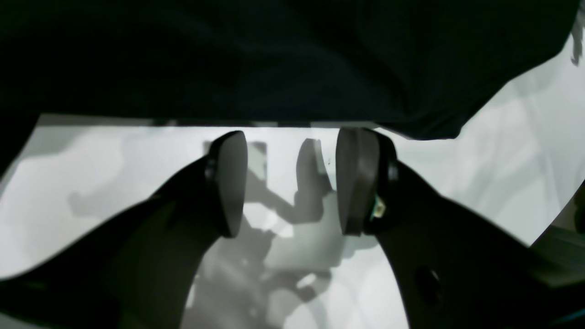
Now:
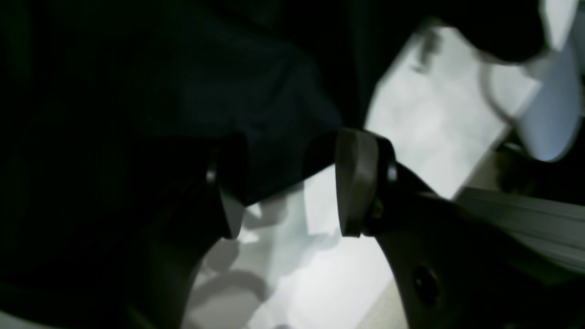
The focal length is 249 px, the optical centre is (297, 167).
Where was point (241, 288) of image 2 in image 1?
[304, 296]
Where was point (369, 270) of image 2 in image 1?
hidden
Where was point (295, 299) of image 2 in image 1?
[352, 316]
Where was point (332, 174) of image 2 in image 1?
hidden
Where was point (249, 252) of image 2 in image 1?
[315, 264]
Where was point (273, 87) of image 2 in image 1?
[353, 114]
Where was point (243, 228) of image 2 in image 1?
[312, 241]
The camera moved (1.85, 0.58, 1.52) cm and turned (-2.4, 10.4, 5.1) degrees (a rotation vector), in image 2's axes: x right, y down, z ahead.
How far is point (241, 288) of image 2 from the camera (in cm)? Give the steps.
Same point in image 1: (304, 296)
Lens distortion: small
Corrected for the turn = (304, 296) rotated by (2.4, -10.4, -5.1) degrees = (270, 285)
Shift in x = 270 - 241 = 29 px
Pixels from centre = 270 - 297 = -27 px
Depth = (focal length * move right - pixels from centre * move ahead) / shift = (249 * 1.85 - (-27) * 1.52) / 29 = (460.65 - (-41.04)) / 29 = 501.69 / 29 = 17.3 cm
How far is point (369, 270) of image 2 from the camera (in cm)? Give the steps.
Same point in image 1: hidden, so can't triangulate
Depth ~ 20.9 cm
